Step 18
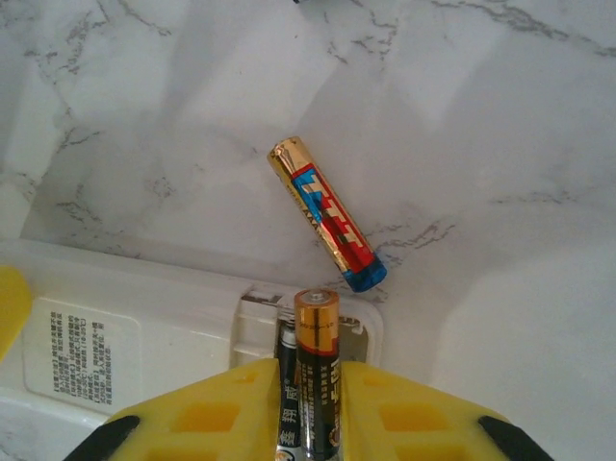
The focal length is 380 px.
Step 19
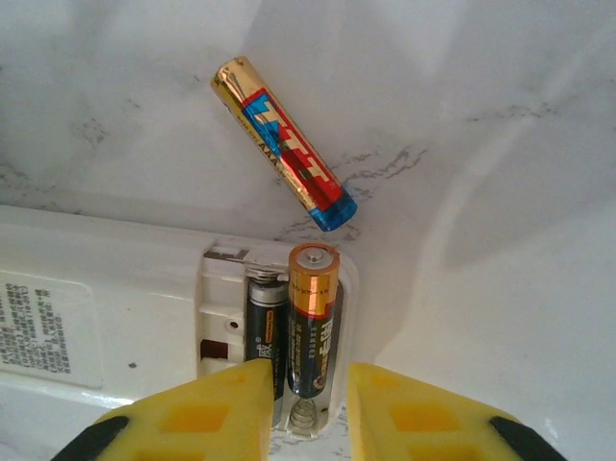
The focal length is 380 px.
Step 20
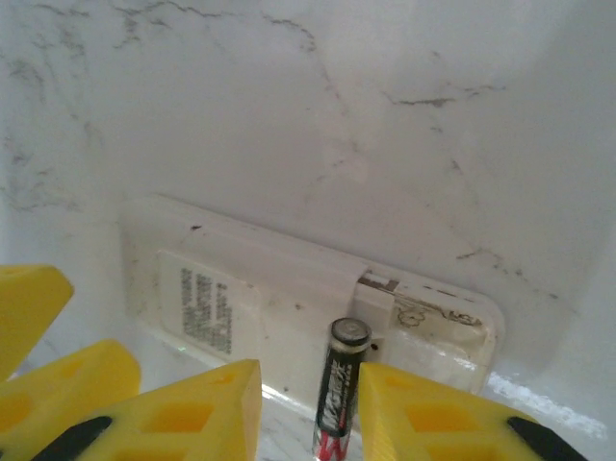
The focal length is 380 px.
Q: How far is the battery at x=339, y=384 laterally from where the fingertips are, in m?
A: right 0.007
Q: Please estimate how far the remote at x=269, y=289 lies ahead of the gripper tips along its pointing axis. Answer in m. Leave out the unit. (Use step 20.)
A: 0.021
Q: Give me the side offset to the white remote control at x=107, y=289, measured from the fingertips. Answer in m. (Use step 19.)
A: left 0.048
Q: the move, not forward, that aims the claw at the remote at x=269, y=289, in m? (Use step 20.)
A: left 0.012, then up 0.013
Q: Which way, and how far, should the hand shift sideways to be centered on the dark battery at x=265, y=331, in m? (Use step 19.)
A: left 0.011
